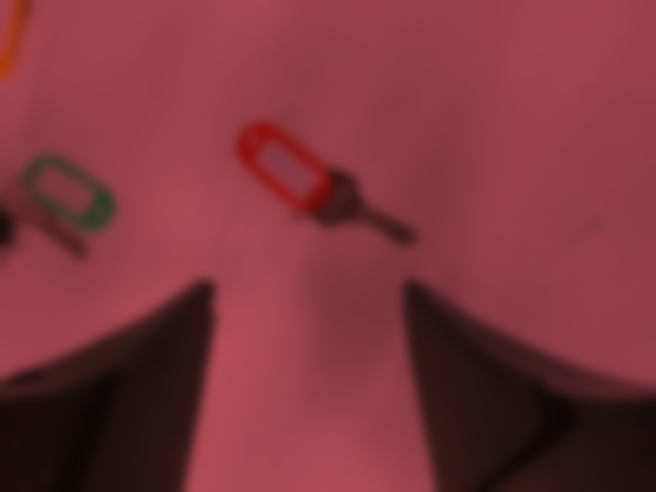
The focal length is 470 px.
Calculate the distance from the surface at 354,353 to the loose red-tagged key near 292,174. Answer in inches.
3.3 in

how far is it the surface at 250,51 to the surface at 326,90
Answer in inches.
1.6 in

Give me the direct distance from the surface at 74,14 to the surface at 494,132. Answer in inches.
8.0 in

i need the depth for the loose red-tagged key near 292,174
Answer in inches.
8.1 in

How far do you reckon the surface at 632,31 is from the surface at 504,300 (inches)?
4.8 in

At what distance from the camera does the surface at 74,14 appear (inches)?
8.4 in

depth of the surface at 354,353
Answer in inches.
8.2 in

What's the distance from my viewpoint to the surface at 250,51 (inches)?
8.1 in

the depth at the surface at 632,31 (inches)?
7.5 in

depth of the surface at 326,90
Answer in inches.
8.0 in

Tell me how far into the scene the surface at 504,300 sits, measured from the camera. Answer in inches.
7.9 in

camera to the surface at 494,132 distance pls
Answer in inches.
7.8 in

